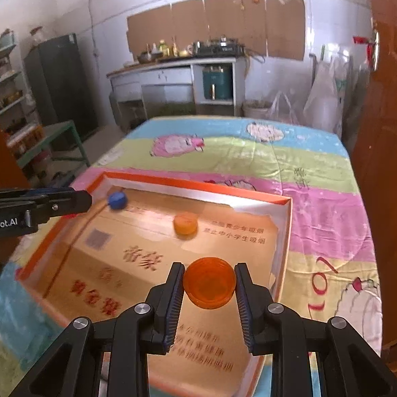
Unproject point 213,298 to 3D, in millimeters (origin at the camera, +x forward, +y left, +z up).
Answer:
(102, -7, -53)

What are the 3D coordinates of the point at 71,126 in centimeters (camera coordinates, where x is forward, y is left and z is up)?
(131.1, 97.0, 56.0)

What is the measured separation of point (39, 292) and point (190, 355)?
0.217m

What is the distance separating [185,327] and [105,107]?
9.580 ft

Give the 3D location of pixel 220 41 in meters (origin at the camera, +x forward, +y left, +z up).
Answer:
(1.236, -0.143, 1.185)

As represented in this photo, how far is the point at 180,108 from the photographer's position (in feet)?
6.108

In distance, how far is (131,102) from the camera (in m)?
1.829

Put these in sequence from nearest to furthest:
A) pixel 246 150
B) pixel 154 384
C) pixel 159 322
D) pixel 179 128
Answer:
pixel 159 322 < pixel 154 384 < pixel 246 150 < pixel 179 128

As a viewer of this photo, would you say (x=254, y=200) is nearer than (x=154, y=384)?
No

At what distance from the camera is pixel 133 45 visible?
179.5cm

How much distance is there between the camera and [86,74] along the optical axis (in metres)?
2.081

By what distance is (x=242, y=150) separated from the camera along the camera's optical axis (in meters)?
0.390

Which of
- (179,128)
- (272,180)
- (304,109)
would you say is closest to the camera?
(272,180)

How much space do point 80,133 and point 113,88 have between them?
0.940 metres

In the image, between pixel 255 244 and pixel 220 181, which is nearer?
pixel 255 244

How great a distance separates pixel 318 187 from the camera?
29.2cm

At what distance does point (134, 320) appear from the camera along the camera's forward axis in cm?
6.4

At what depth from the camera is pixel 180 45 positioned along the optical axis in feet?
5.470

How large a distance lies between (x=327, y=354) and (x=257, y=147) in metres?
0.388

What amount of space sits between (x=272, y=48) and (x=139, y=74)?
1.188 meters

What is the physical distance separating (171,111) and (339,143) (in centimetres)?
174.1

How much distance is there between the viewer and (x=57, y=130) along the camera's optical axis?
1225mm
